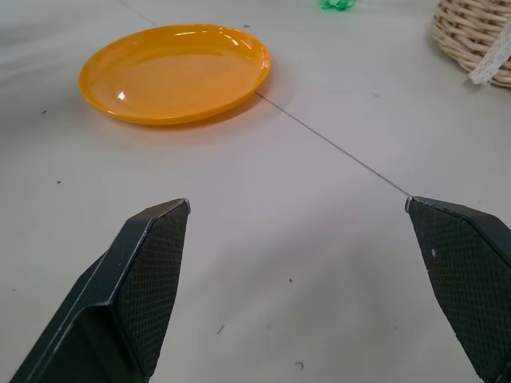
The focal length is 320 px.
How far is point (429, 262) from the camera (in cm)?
9.1
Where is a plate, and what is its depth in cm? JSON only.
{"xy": [121, 80], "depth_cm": 33.9}
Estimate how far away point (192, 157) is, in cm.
26.5
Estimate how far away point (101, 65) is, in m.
0.348
